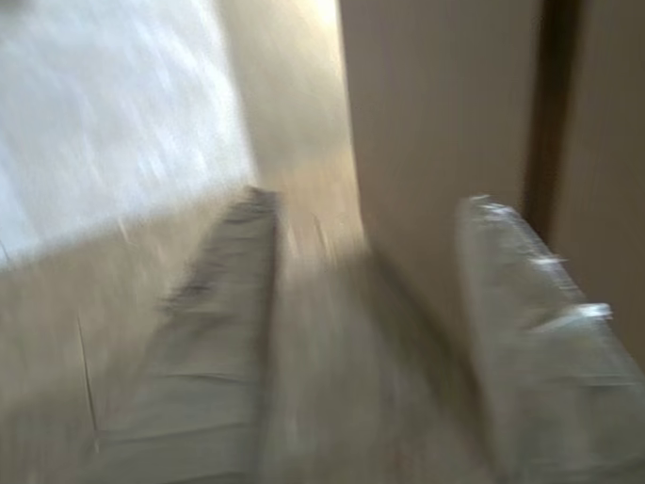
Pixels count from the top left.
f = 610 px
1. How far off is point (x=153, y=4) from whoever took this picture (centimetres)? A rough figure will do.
It's about 70 cm away.
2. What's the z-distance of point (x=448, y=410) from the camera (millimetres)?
That's 542 mm.
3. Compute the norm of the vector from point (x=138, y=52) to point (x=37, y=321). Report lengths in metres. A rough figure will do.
Somewhere around 0.35 m.
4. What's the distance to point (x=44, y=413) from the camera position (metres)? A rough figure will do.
0.62 m from the camera.
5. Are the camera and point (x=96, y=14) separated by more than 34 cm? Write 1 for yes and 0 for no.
1
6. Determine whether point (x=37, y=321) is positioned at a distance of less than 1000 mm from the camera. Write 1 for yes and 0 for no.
1
